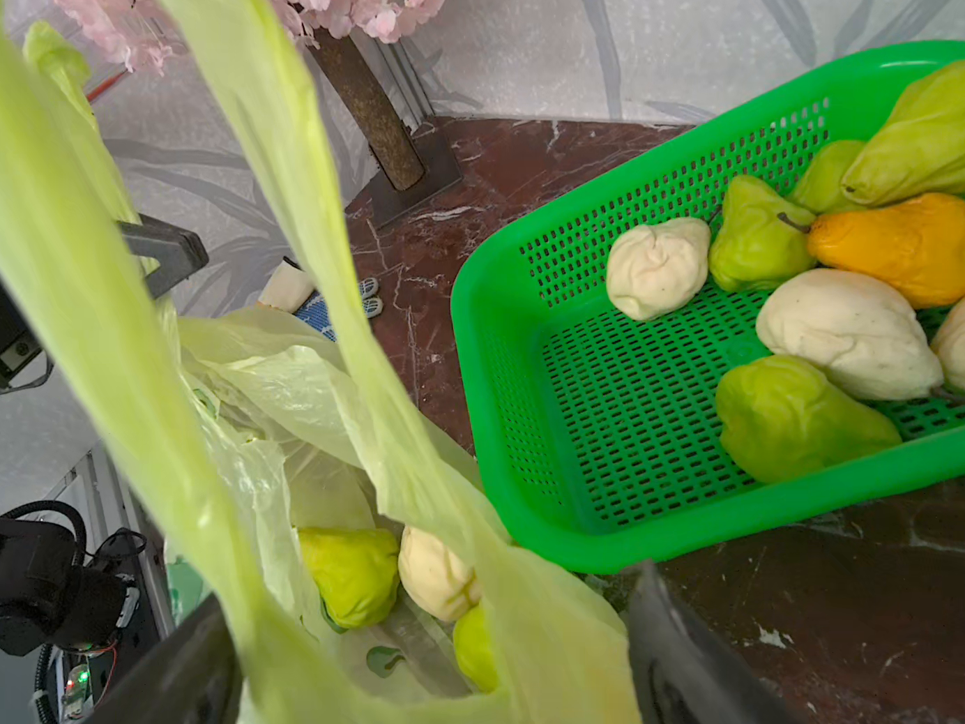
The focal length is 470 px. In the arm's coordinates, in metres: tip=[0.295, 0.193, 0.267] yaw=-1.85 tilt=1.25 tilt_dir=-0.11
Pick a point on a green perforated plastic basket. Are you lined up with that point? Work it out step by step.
Green perforated plastic basket: pixel (477, 355)
Where the gripper would land if lowered straight down: (640, 723)
Offset right in the image ≈ -0.049 m
Offset up in the image ≈ 0.193 m
Image right, in the arm's axes = (cos(yaw), sin(yaw)) = (cos(-1.85), sin(-1.85)) = (-0.276, -0.961)
Image up, in the arm's axes = (-sin(yaw), cos(yaw)) = (0.961, -0.276)
Move = offset right × image right + offset up × image up = -0.049 × (-0.276, -0.961) + 0.193 × (0.961, -0.276) = (0.199, -0.006) m
Target = tip + move = (0.295, 0.193) + (0.199, -0.006) = (0.494, 0.187) m
Length of the move = √(0.199² + (-0.006)²) = 0.199 m
Lined up (within 0.02 m)? 0.199 ≥ 0.02, so no
